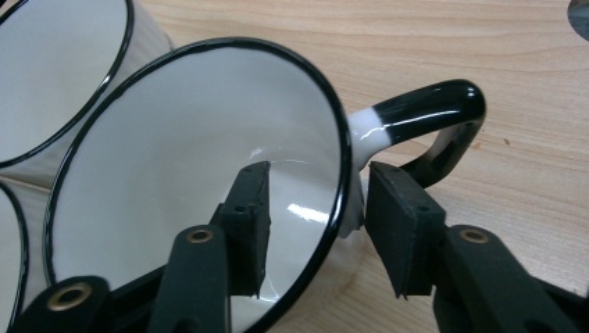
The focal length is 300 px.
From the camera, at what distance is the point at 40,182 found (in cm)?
9.7

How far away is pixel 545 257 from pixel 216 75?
0.152 m

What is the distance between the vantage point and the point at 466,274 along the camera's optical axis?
5.6cm

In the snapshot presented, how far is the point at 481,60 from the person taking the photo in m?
0.166

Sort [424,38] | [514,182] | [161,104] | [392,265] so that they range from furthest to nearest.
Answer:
[424,38] > [514,182] > [161,104] > [392,265]

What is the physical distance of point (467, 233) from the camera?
0.067 metres

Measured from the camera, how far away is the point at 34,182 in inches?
3.83

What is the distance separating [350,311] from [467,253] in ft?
0.314

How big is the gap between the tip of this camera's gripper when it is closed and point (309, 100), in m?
0.040

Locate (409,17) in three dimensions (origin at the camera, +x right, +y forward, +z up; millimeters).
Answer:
(73, 188, 94)

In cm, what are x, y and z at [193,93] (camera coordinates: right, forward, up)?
(-3.4, 10.2, 2.5)

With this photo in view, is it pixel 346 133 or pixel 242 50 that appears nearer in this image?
pixel 346 133

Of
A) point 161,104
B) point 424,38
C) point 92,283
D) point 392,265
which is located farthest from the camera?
point 424,38

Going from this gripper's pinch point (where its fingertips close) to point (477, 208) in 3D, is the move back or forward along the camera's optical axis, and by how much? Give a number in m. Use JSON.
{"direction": "forward", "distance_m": 0.029}

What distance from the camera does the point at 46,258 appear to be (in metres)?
0.080

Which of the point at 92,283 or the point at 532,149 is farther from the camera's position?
the point at 532,149

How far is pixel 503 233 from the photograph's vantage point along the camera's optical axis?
5.32 inches

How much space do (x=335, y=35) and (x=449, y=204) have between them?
128 millimetres

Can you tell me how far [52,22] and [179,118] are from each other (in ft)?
0.275

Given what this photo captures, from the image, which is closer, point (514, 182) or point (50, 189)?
point (50, 189)

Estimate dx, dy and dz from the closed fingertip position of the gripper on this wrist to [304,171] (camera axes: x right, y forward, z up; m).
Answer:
(-0.003, 0.047, 0.004)

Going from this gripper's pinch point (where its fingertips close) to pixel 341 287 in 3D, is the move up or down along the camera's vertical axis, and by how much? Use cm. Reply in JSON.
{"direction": "down", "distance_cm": 5.2}

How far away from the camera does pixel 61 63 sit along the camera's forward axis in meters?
0.136

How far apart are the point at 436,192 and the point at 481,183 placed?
0.021 meters

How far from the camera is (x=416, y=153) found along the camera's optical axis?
0.158 meters

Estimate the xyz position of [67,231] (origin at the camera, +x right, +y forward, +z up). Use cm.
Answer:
(-6.5, 8.6, -1.9)

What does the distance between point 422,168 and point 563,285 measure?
74 millimetres
